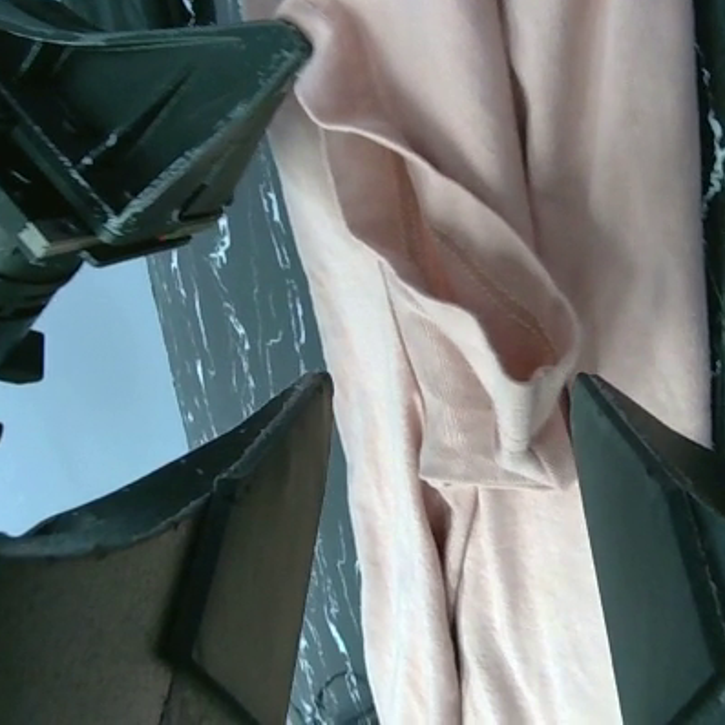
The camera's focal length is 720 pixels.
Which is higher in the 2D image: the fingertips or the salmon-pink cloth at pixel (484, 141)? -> The salmon-pink cloth at pixel (484, 141).
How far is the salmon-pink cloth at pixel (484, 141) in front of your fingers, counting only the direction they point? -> 0.06 meters.
